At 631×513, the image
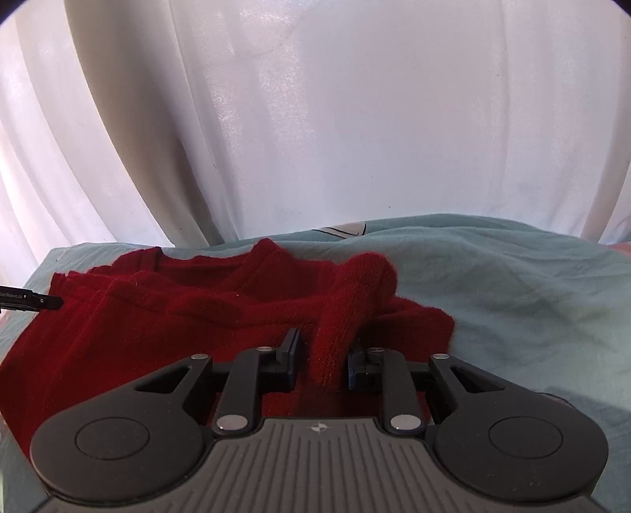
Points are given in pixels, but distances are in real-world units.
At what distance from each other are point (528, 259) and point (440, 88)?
0.583 feet

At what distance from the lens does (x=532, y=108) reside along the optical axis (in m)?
0.206

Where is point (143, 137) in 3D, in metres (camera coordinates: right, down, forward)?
(-0.228, -0.167, 0.301)

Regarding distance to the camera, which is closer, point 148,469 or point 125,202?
point 148,469

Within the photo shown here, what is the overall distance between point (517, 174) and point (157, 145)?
439 mm

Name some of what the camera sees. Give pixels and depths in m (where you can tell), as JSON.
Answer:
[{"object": "small printed emblem", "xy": [347, 231]}, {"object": "sleeve", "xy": [347, 316]}, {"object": "teal cloth", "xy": [513, 296], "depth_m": 0.194}]

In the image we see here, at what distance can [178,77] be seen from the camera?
25.6 centimetres

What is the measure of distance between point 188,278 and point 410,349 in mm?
250

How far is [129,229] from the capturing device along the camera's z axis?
450mm

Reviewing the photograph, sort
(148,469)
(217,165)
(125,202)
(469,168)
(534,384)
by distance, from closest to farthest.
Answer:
(148,469) < (534,384) < (469,168) < (217,165) < (125,202)

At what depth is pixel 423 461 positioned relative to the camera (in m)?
0.044

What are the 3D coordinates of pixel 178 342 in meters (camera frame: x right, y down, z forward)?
(-0.090, 0.047, 0.167)

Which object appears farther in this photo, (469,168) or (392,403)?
(469,168)

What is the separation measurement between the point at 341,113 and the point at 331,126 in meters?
0.019

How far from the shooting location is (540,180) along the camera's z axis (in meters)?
0.257

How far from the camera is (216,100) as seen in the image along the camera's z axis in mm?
273

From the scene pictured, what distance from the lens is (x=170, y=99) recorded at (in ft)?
0.918

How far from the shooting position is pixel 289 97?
0.861ft
